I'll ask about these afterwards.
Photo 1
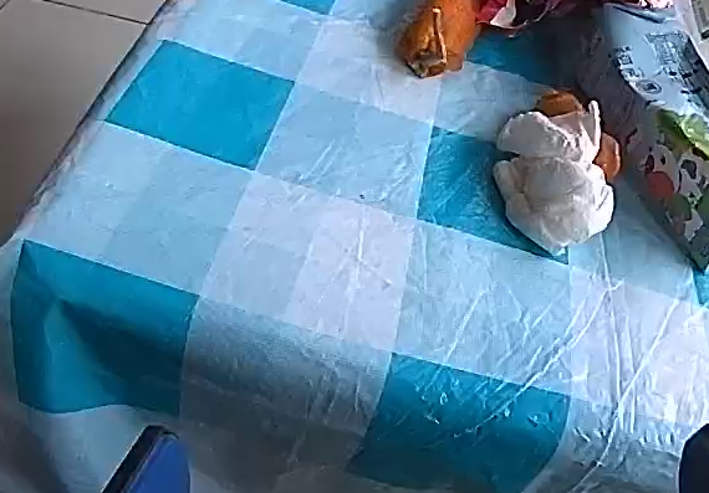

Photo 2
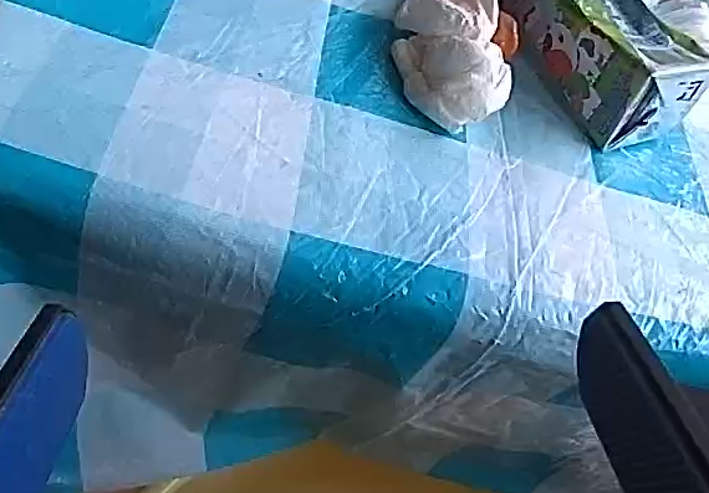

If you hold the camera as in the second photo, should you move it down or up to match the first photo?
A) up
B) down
A)
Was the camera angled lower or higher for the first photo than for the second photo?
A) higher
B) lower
A)
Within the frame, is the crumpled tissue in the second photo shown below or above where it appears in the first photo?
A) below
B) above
B)
